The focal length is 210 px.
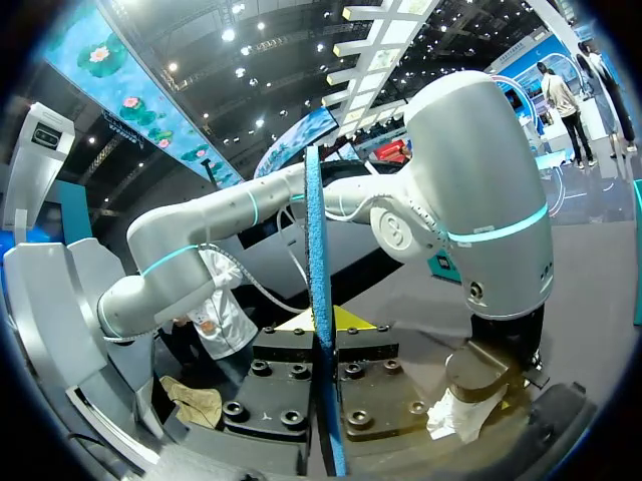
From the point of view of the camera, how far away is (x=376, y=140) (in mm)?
7136

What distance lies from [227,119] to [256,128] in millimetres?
1113

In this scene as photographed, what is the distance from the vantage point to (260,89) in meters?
4.80

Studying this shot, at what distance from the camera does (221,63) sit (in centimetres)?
345.7

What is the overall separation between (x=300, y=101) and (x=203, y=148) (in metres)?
3.41

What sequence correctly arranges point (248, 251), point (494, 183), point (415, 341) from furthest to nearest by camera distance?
point (248, 251), point (415, 341), point (494, 183)

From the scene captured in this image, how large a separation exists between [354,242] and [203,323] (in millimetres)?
2073

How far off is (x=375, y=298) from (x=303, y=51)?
6168 millimetres

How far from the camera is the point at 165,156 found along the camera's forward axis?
4.75 metres

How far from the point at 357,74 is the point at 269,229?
607.5 centimetres

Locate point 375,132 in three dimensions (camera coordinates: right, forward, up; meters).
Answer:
(1.859, 7.198, 3.660)

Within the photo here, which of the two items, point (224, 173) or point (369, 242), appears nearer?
point (369, 242)

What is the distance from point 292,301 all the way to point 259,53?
5.57m

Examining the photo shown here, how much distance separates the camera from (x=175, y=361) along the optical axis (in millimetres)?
2185

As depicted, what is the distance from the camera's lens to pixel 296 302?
2.62 metres

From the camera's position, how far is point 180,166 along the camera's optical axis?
218.14 inches

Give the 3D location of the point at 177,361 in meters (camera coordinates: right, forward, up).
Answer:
(-2.297, 2.209, -2.020)

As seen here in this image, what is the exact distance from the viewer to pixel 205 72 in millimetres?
3432

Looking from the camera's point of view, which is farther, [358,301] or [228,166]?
[228,166]

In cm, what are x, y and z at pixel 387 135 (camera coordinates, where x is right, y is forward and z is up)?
(230.9, 715.2, 355.0)

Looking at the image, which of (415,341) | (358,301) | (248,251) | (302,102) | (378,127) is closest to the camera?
(415,341)

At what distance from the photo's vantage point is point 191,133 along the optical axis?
4.69 m

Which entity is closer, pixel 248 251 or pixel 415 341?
pixel 415 341
